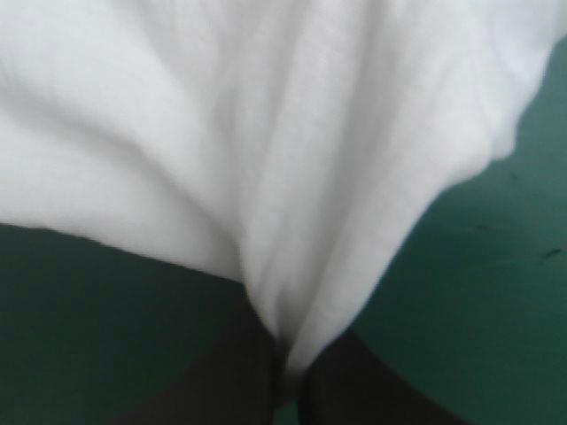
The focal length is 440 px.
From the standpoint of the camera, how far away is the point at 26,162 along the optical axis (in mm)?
109

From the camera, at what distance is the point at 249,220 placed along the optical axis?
0.355 ft

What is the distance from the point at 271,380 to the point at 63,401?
0.104 meters

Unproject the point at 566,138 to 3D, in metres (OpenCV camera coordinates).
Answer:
(0.068, -0.013, 0.106)

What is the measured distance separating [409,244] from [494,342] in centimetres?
3.9

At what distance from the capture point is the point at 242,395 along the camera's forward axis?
6.6 cm

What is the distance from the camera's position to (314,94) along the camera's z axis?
10.2 centimetres

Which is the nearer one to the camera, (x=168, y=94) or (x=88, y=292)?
(x=168, y=94)

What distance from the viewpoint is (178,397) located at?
65 millimetres

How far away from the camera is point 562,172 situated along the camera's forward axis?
4.30 inches

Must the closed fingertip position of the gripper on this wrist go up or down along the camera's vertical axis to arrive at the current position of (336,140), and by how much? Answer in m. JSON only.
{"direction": "up", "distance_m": 0.045}

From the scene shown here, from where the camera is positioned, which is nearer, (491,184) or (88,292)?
(491,184)

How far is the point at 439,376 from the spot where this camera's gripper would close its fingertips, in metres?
0.052

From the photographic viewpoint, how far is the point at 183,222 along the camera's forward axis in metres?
0.112

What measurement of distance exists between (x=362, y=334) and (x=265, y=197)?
5.5 centimetres

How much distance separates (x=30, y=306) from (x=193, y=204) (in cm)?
6.9

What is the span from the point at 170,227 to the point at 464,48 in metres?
0.082

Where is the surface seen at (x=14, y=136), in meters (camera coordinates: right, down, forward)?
(-0.065, -0.014, 0.108)

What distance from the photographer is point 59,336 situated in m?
0.138

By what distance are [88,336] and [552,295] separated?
0.135 metres

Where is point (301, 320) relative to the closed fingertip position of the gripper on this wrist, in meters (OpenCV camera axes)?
(0.003, -0.005, -0.028)

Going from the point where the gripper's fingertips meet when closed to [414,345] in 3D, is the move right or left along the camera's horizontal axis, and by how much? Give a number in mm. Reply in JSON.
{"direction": "right", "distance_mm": 37}

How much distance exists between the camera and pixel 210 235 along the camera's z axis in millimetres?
113

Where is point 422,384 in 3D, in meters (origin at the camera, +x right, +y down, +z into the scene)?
(0.042, 0.058, 0.134)
